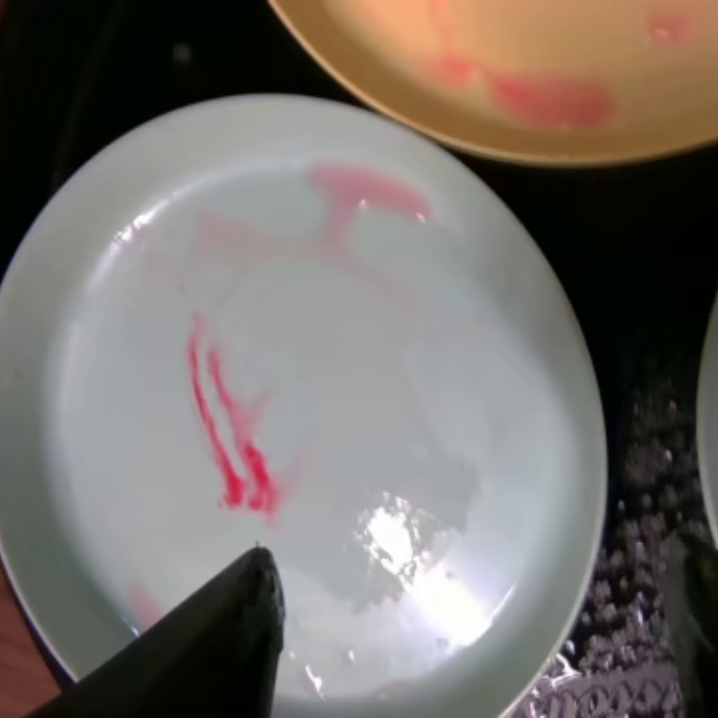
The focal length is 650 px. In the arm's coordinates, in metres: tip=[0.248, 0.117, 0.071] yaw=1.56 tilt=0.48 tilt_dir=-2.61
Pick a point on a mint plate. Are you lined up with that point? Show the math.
Mint plate: pixel (304, 401)
Where the gripper would land: (532, 483)
Gap right in the picture ≈ -0.066 m
Gap up in the picture ≈ 0.020 m
Picture right, in the arm's axes = (cos(yaw), sin(yaw)) = (cos(1.56), sin(1.56)) = (0.011, 1.000)
Picture up, in the arm's axes = (-sin(yaw), cos(yaw)) = (-1.000, 0.011)
Move = gap right × picture right + gap up × picture up = -0.066 × (0.011, 1.000) + 0.020 × (-1.000, 0.011) = (-0.021, -0.066) m
Target = tip + move = (0.248, 0.117) + (-0.021, -0.066) = (0.227, 0.051) m
Length of the move = √((-0.021)² + (-0.066)²) = 0.069 m
Lined up (within 0.02 m)? 0.069 ≥ 0.02, so no
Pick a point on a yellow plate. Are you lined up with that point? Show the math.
Yellow plate: pixel (581, 62)
Where the gripper would land: (532, 483)
Gap right in the picture ≈ 0.013 m
Gap up in the picture ≈ 0.105 m
Picture right, in the arm's axes = (cos(yaw), sin(yaw)) = (cos(1.56), sin(1.56)) = (0.011, 1.000)
Picture up, in the arm's axes = (-sin(yaw), cos(yaw)) = (-1.000, 0.011)
Move = gap right × picture right + gap up × picture up = 0.013 × (0.011, 1.000) + 0.105 × (-1.000, 0.011) = (-0.105, 0.014) m
Target = tip + move = (0.248, 0.117) + (-0.105, 0.014) = (0.143, 0.131) m
Length of the move = √((-0.105)² + 0.014²) = 0.106 m
Lined up (within 0.02 m)? 0.106 ≥ 0.02, so no
